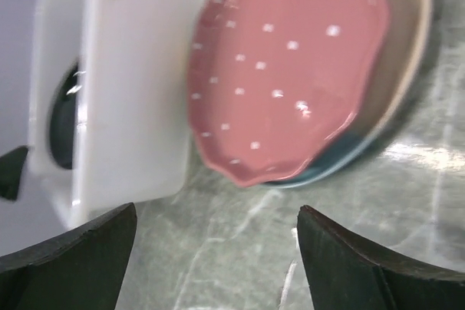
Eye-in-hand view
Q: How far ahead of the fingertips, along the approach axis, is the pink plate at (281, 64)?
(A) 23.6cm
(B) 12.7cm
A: B
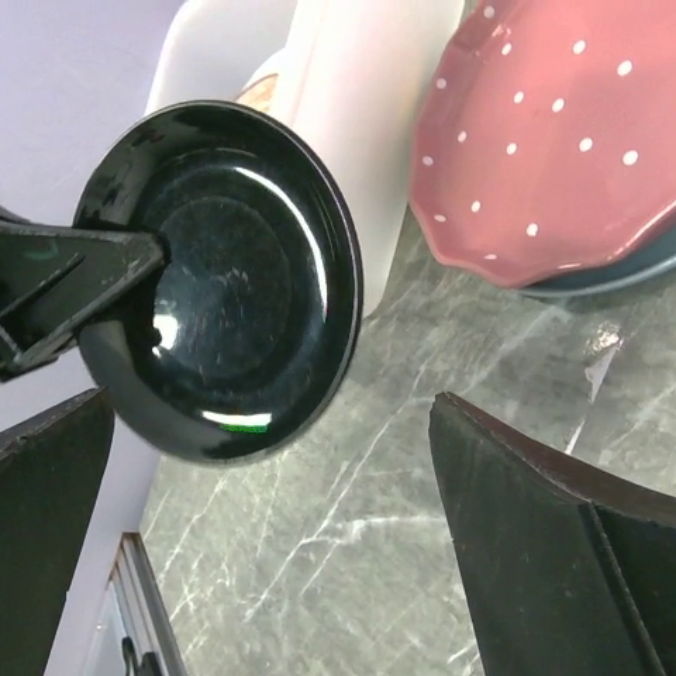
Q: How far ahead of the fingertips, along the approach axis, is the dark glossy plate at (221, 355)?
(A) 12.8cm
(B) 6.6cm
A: B
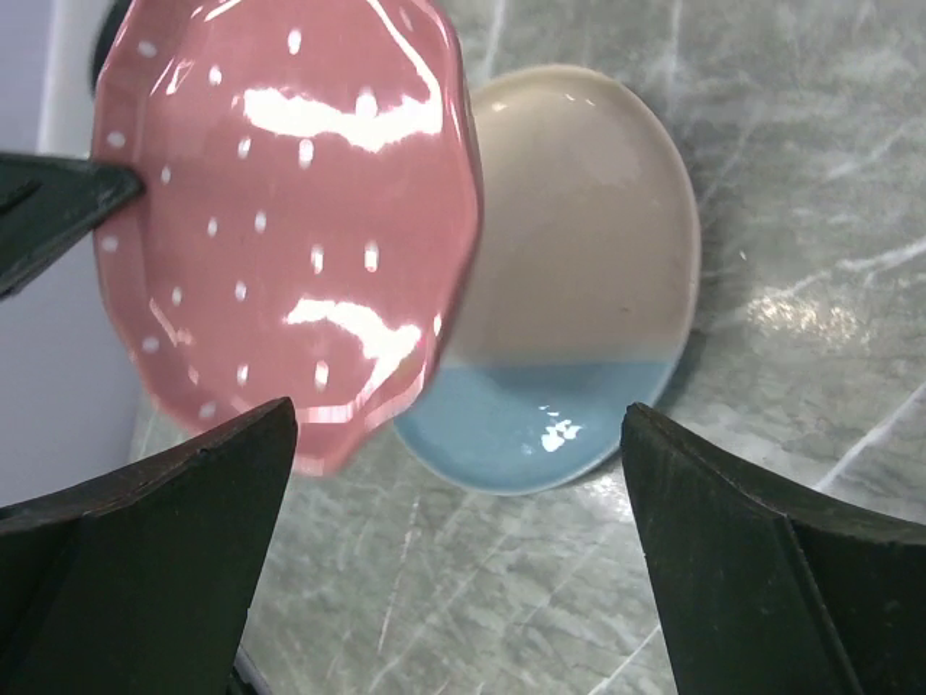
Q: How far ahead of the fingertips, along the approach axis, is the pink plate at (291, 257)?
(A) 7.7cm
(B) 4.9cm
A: A
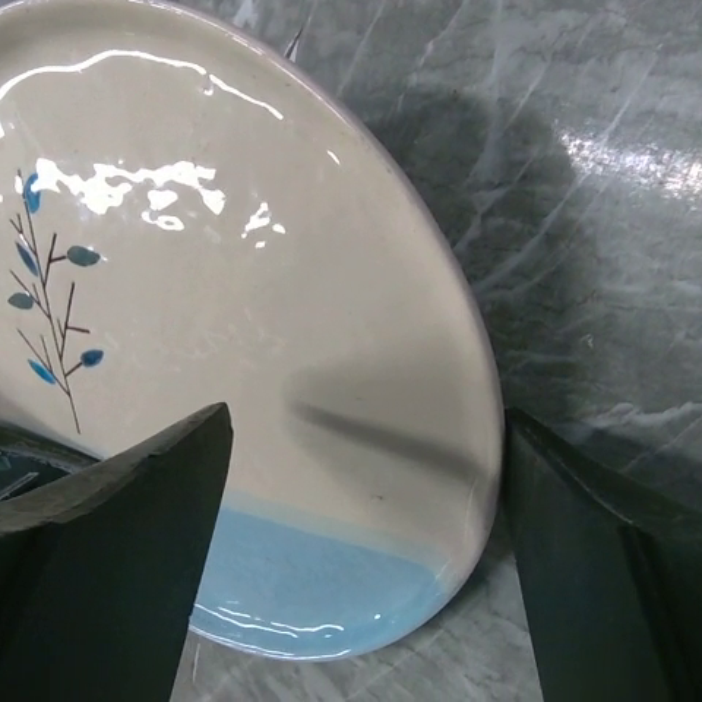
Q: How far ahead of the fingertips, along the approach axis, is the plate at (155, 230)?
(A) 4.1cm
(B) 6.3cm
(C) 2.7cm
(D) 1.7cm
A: A
